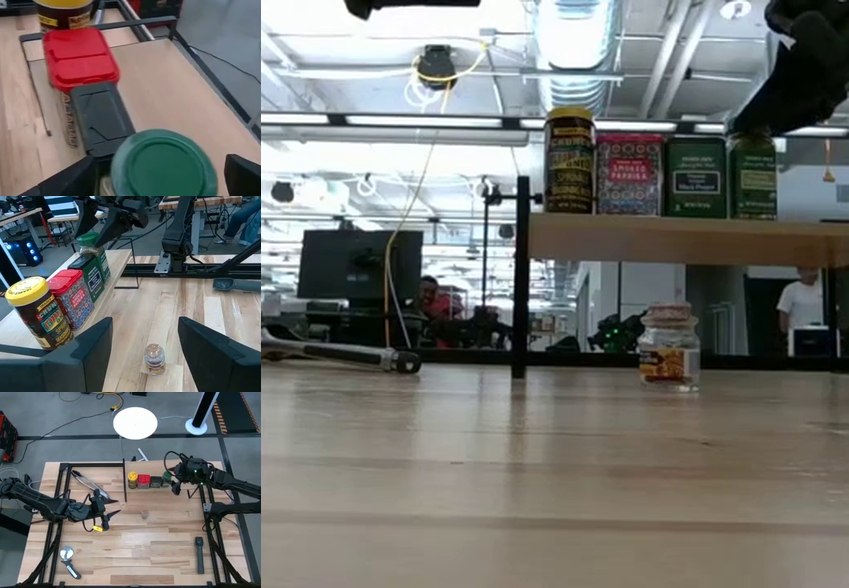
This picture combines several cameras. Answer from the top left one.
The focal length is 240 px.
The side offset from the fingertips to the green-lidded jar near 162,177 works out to 2 millimetres left.
